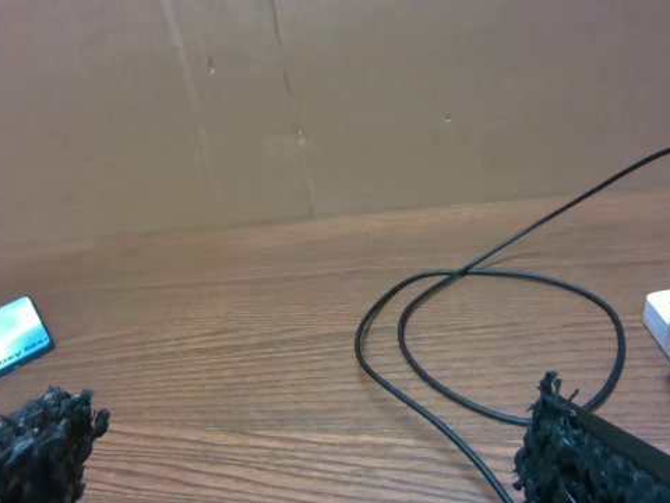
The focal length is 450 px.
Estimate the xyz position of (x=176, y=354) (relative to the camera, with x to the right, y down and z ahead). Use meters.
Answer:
(-0.150, 0.097, 0.422)

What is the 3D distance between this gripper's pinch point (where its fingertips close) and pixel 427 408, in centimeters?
24.9

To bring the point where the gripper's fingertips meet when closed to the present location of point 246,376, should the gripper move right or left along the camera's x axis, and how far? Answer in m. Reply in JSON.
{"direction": "left", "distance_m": 0.070}

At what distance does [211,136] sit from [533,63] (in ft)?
1.365

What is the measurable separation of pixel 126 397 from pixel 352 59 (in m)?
0.446

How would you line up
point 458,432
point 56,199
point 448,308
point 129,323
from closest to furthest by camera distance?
point 458,432
point 448,308
point 129,323
point 56,199

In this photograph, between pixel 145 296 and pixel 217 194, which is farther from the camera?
pixel 217 194

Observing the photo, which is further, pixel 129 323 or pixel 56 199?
pixel 56 199

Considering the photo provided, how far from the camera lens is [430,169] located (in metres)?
0.598

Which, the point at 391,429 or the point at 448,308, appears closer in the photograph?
the point at 391,429

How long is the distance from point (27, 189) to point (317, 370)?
639 mm

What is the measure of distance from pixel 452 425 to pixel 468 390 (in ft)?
0.109

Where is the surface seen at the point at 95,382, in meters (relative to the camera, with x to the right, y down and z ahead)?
(-0.219, 0.120, 0.402)

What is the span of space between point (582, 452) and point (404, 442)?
237 millimetres

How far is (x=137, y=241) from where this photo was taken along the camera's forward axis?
0.696 m

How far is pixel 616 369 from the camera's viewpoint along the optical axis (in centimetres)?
32.3

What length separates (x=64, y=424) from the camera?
82 millimetres

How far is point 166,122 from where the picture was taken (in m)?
0.628

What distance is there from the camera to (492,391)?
324 millimetres

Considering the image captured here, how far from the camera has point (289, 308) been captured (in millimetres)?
461

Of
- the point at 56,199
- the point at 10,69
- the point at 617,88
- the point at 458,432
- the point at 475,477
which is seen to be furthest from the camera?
the point at 56,199

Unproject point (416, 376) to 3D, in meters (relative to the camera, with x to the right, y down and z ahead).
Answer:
(0.062, 0.095, 0.349)

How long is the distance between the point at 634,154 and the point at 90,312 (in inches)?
26.46

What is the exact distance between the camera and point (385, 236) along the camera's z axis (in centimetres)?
56.2

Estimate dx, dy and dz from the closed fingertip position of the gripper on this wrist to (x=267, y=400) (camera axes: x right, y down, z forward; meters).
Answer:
(-0.048, 0.082, 0.257)

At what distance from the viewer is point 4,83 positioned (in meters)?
0.640

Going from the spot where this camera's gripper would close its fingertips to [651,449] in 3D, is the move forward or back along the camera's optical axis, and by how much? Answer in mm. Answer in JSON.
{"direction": "back", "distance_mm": 24}
